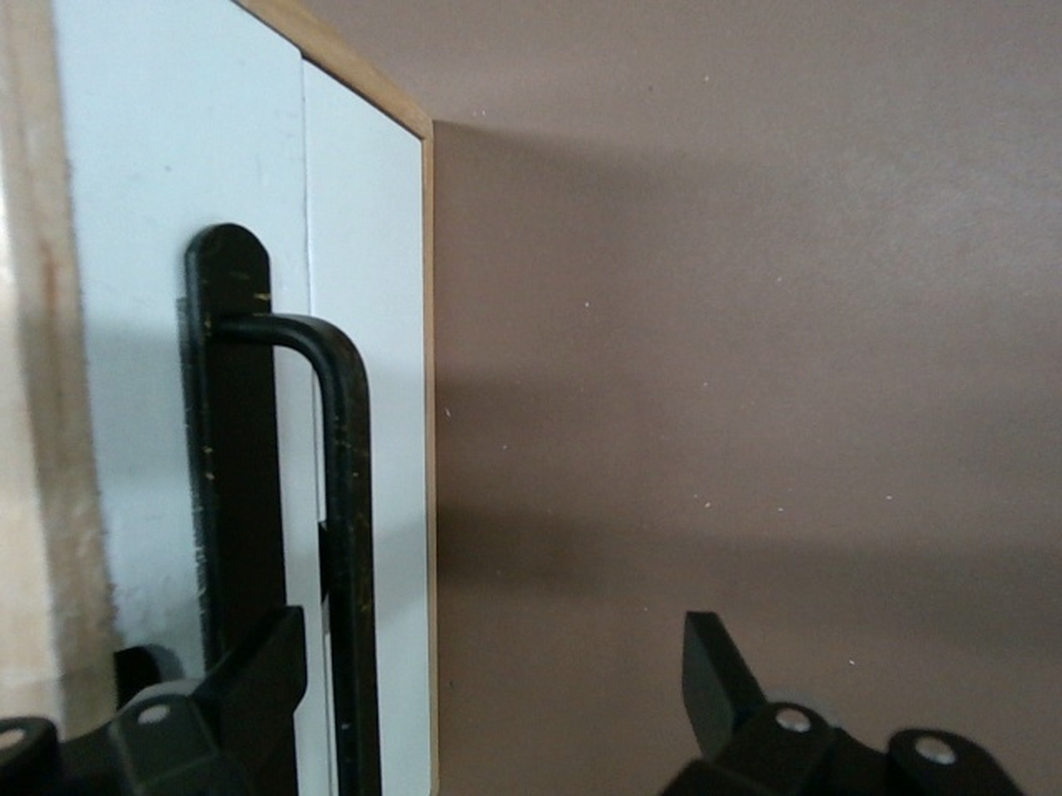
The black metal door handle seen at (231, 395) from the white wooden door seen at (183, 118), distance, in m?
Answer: 0.061 metres
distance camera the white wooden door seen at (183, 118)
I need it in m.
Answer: 0.138 metres
